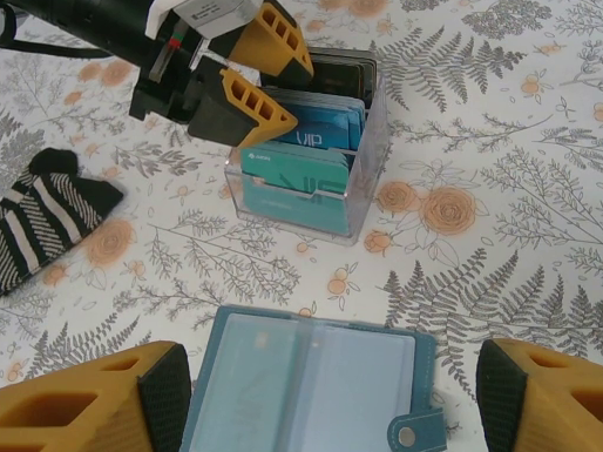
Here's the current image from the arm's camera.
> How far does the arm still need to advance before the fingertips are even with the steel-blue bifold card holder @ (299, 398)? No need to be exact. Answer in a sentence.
The forward offset of the steel-blue bifold card holder @ (299, 398) from the gripper's fingertips along the gripper's axis is 138 mm.
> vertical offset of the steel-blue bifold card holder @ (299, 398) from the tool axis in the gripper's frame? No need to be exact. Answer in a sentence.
On the wrist cam picture, the steel-blue bifold card holder @ (299, 398) is away from where the fingers aim, vertically, by 175 mm down.
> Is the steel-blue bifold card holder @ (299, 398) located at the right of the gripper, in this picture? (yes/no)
no
